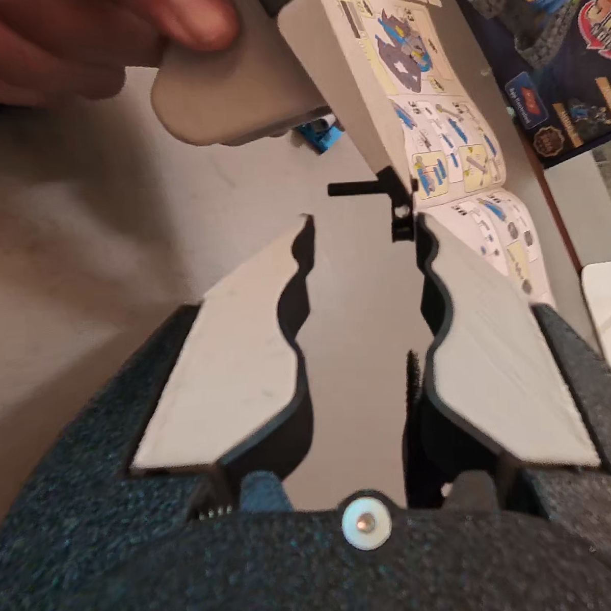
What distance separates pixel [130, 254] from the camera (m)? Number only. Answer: 0.186
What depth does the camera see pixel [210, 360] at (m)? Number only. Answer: 0.085
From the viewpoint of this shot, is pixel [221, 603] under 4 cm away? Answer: No.
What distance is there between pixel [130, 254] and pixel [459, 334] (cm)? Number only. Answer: 15.0
